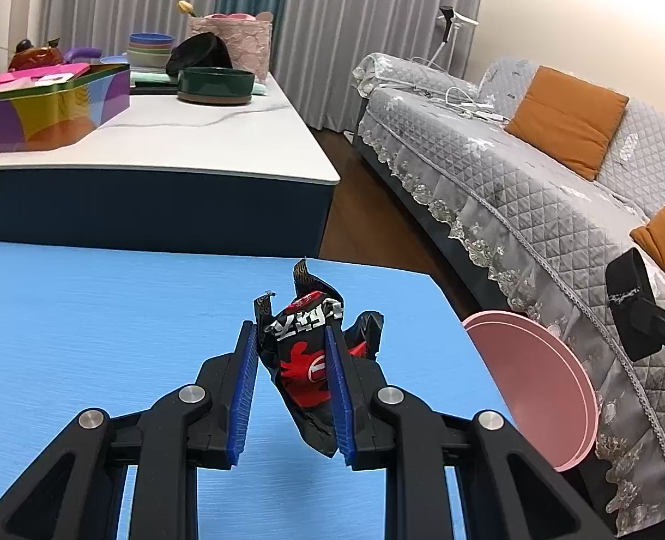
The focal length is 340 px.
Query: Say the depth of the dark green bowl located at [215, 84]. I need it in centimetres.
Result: 47.8 cm
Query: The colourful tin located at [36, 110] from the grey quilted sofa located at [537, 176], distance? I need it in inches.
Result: 35.3 in
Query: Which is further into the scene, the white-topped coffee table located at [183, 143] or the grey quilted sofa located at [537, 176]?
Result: the grey quilted sofa
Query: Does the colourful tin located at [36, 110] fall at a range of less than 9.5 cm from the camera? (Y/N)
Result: N
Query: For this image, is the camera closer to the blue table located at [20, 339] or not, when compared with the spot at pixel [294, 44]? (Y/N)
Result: Y
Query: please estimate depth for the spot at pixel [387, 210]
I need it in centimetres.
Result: 130.3 cm
